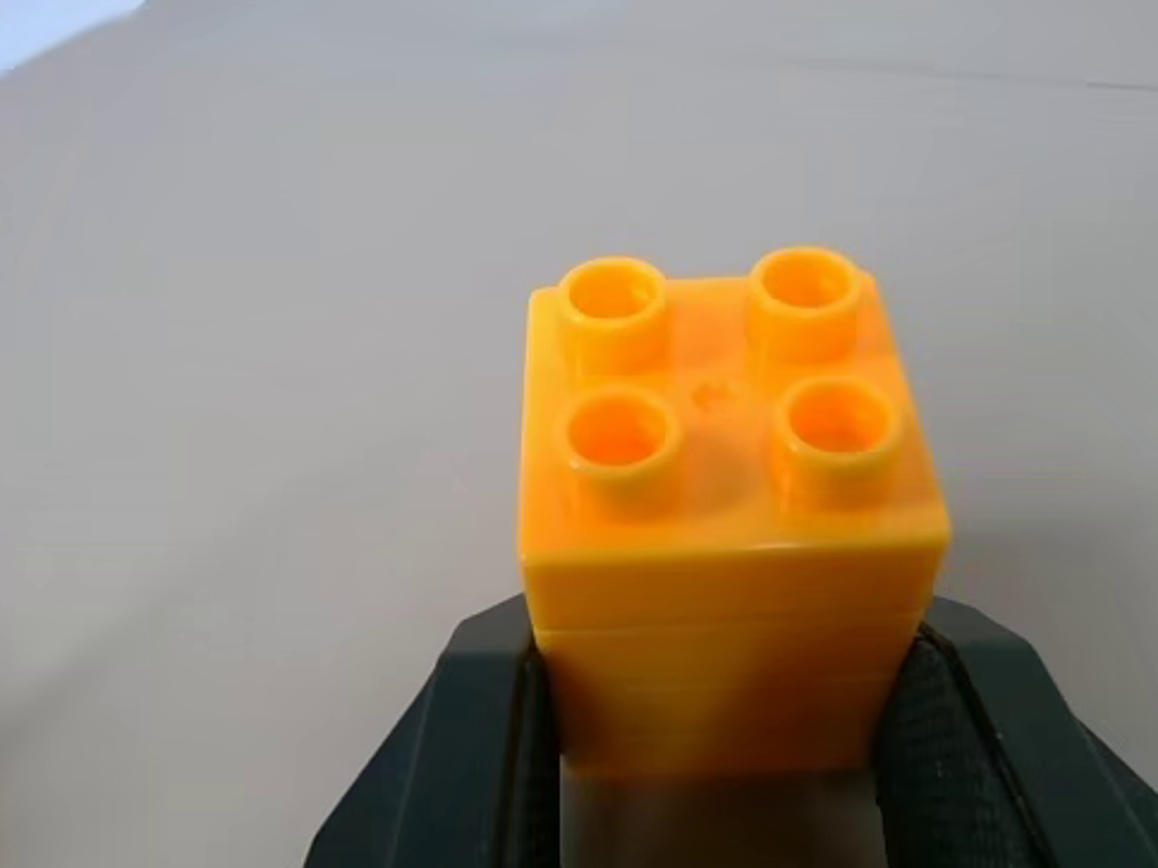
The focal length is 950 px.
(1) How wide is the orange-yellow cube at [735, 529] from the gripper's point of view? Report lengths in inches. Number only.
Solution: 1.3
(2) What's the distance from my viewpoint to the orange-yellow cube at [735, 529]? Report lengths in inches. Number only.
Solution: 2.8
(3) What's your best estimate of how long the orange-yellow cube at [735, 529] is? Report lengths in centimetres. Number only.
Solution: 4.7
